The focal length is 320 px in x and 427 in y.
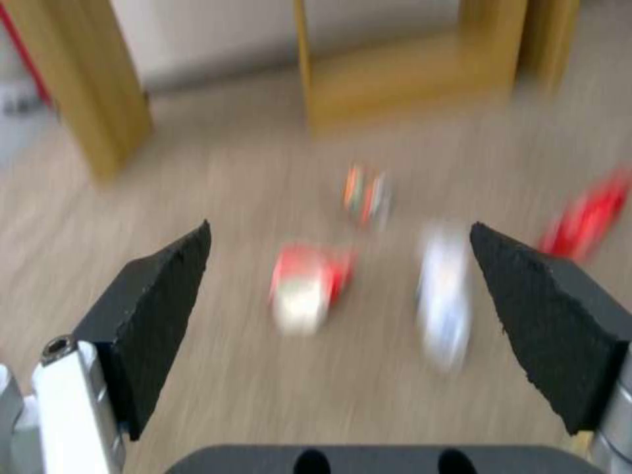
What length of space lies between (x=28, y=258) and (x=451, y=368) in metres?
0.923

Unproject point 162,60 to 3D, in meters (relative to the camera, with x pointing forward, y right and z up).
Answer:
(1.345, -0.659, 0.570)

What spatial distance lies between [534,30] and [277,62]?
742 mm

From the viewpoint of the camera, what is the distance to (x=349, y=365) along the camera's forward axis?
1.438 feet

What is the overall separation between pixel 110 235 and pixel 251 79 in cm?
55.9

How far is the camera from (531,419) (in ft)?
1.176

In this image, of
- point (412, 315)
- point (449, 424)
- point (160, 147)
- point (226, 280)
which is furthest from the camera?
point (160, 147)

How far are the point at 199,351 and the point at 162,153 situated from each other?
1.829 ft

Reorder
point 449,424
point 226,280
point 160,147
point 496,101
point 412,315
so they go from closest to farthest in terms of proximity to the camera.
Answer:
point 449,424
point 412,315
point 226,280
point 496,101
point 160,147

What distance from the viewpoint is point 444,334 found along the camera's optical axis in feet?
1.380

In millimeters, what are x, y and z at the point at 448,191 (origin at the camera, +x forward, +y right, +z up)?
(577, 238, 64)

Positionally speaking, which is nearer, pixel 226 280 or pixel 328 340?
pixel 328 340

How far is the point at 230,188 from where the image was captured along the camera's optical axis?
727 mm

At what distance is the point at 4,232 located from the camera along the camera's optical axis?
2.728 ft

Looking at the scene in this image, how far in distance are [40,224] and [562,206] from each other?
1.151 m

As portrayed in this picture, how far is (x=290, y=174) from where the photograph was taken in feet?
2.315

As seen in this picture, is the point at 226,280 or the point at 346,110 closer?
the point at 226,280

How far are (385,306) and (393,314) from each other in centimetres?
1.5

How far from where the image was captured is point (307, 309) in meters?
0.499

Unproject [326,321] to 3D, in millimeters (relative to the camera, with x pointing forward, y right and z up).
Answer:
(484, 14, -94)

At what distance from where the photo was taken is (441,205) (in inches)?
22.19

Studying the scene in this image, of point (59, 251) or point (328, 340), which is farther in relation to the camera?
point (59, 251)

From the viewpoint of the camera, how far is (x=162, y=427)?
447 mm
